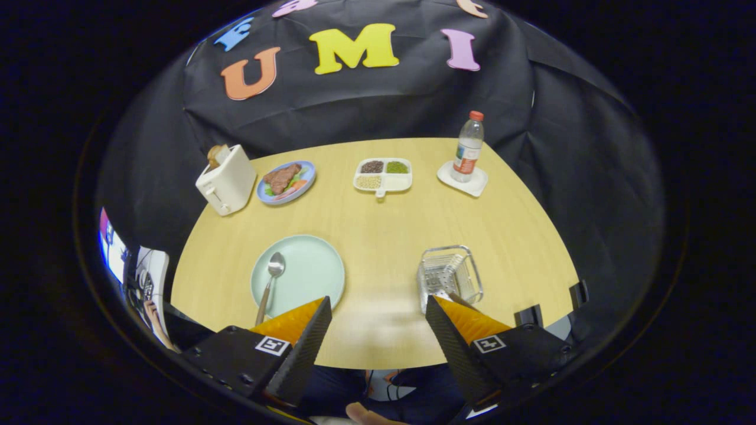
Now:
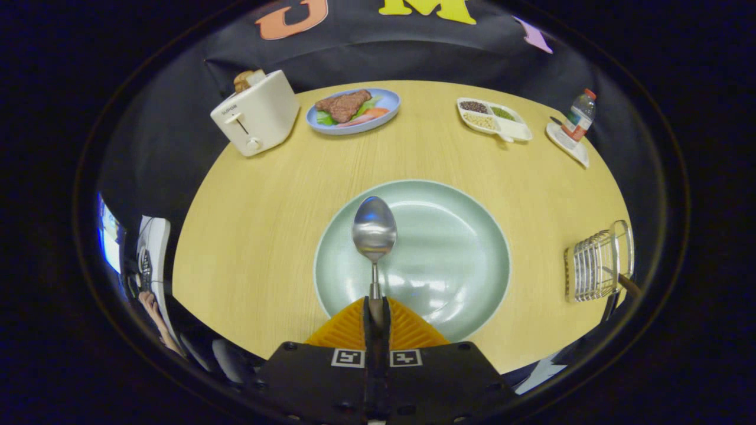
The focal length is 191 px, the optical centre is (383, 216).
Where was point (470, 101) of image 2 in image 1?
[371, 161]
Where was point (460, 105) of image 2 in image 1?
[360, 168]
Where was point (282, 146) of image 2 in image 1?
[243, 210]
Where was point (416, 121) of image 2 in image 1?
[324, 189]
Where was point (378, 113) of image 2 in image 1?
[301, 185]
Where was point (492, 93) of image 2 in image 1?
[403, 143]
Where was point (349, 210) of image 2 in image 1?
[269, 253]
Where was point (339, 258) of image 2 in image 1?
[264, 277]
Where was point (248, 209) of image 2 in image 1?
[224, 251]
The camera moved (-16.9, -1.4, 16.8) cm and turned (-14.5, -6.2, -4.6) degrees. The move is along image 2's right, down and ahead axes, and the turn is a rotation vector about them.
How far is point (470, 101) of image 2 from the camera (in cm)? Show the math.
Same point in image 1: (371, 161)
Lens distortion: too large to triangulate
Estimated depth ≈ 34.8 cm
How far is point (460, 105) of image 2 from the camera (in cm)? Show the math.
Same point in image 1: (360, 168)
Lens distortion: too large to triangulate
Estimated depth ≈ 34.2 cm
